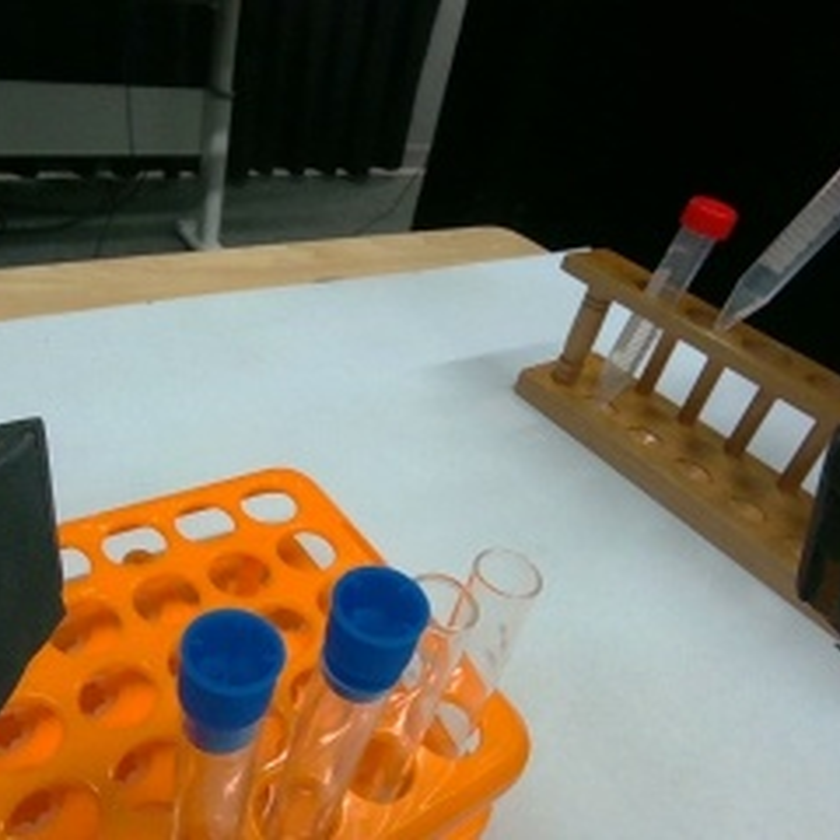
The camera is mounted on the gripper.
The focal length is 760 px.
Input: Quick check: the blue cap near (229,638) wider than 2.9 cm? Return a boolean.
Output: False
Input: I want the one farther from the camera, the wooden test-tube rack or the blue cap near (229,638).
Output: wooden test-tube rack
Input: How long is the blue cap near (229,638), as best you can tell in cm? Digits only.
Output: 2.2
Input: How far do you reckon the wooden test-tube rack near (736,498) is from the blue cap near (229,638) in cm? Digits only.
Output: 31.6
